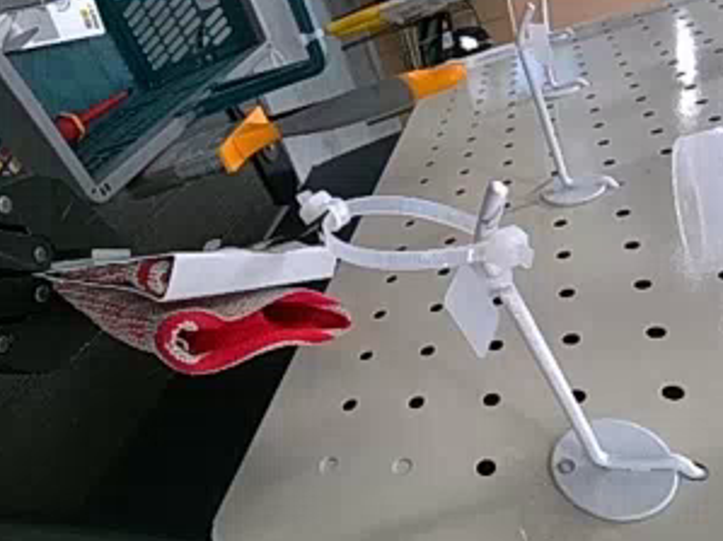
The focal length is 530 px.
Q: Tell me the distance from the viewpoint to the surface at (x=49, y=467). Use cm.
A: 40.2 cm
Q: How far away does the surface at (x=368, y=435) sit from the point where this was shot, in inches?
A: 8.0 in
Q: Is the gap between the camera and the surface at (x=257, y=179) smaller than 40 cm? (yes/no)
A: no
